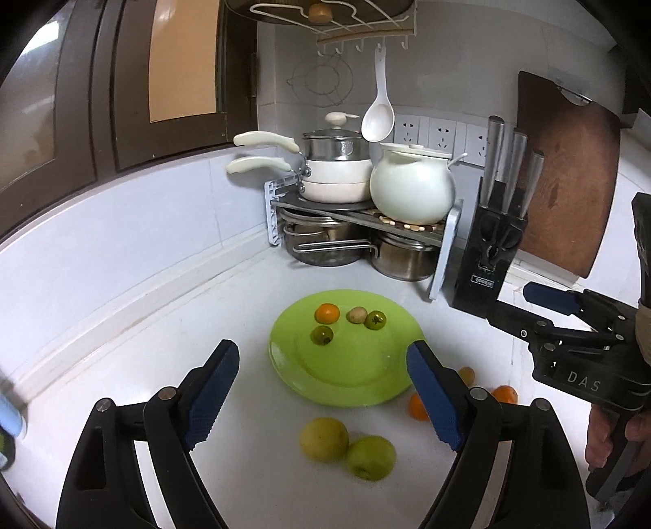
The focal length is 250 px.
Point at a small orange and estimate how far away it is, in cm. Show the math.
Pixel: (326, 315)
Edge pixels: (314, 313), (339, 313)
Apparent span = 339 - 314 = 25 px
True span ≈ 3.9 cm
Depth = focal length × true span / apparent span = 250 × 3.9 / 25 = 39.0 cm
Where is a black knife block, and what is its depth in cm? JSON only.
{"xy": [484, 261], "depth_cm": 35.4}
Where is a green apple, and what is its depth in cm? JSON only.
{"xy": [369, 456], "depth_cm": 17.9}
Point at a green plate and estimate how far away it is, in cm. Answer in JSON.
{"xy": [360, 368], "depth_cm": 31.3}
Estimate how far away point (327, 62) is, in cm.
41.5
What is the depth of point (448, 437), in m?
0.062
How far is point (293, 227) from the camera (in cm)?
51.1
